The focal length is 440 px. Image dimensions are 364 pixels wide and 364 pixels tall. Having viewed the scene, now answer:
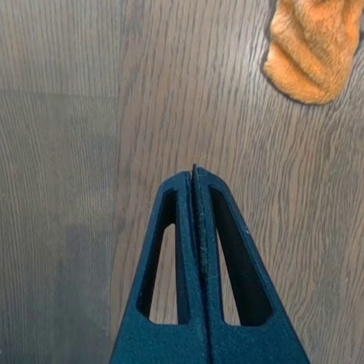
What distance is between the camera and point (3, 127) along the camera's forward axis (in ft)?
1.453

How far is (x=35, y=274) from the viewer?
48.0cm

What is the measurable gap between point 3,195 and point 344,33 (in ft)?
1.202

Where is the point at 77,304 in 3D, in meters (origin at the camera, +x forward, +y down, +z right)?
(0.488, 0.141, -0.122)

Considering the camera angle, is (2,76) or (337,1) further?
(2,76)

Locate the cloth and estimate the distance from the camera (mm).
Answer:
[326, 23], 369 mm

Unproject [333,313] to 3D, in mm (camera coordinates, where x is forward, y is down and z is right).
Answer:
(494, 147, 168)

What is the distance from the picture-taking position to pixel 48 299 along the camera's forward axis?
0.487m

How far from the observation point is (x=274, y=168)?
456 mm

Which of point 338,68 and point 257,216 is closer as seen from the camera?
point 338,68

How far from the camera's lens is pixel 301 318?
1.626 feet

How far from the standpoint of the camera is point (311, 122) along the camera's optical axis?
17.61 inches

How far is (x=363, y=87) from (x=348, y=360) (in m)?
0.307

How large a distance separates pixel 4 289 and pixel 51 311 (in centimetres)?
6.0

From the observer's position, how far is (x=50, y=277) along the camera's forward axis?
1.578ft

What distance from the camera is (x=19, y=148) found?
448mm

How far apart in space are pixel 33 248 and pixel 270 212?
0.261m

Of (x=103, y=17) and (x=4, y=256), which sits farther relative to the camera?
(x=4, y=256)
